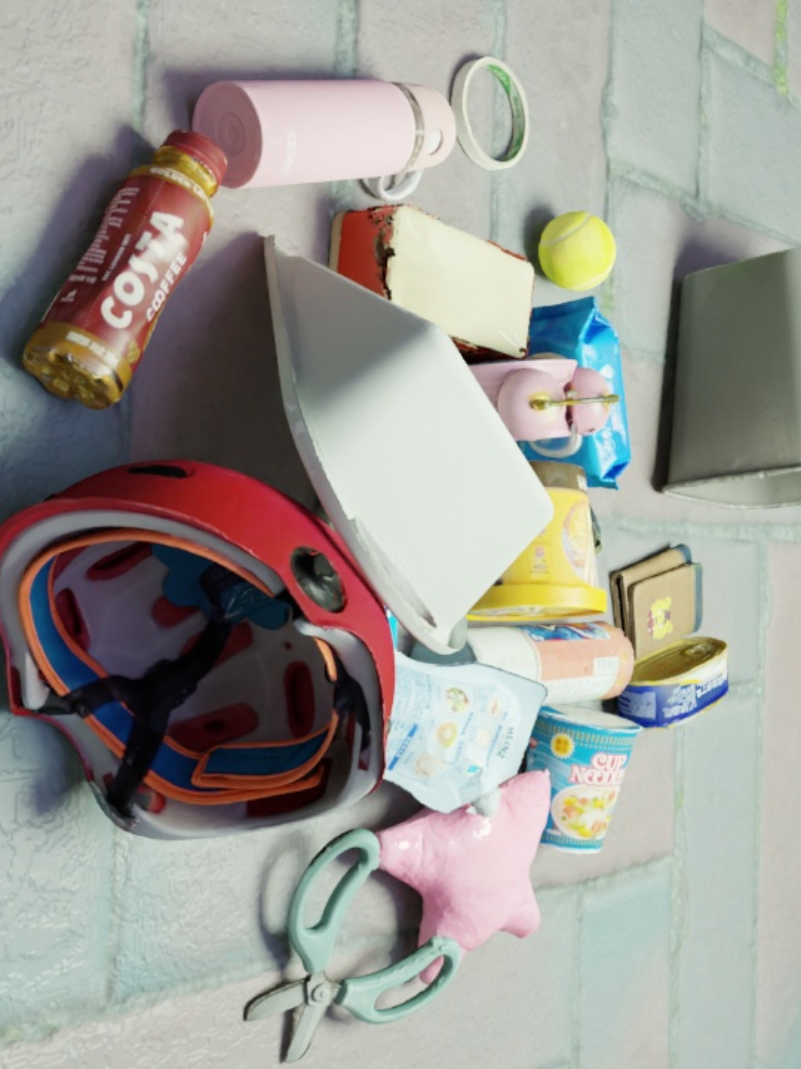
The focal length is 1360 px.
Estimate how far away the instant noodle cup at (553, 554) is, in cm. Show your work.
Edge pixels: (537, 461), (537, 621)
Actual size across the line of sight ≈ 12.5 cm
Size in pixels = 621 − 461 = 160 px
Distance = focal length × actual size ÷ size in pixels = 1360 × 12.5 ÷ 160 = 106.2 cm
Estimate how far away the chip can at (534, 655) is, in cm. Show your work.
Edge pixels: (411, 657), (633, 650)
Actual size across the line of sight ≈ 17.9 cm
Size in pixels = √((633 − 411)² + (657 − 650)²) = 222 px
Distance = focal length × actual size ÷ size in pixels = 1360 × 17.9 ÷ 222 = 109.7 cm
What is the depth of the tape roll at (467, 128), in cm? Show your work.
Edge pixels: (481, 56), (501, 170)
Actual size across the line of sight ≈ 9.3 cm
Size in pixels = √((501 − 481)² + (170 − 56)²) = 116 px
Distance = focal length × actual size ÷ size in pixels = 1360 × 9.3 ÷ 116 = 109.0 cm
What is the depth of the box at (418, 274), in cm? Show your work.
Edge pixels: (332, 227), (529, 326)
Actual size across the line of sight ≈ 16.2 cm
Size in pixels = √((529 − 332)² + (326 − 227)²) = 220 px
Distance = focal length × actual size ÷ size in pixels = 1360 × 16.2 ÷ 220 = 100.1 cm
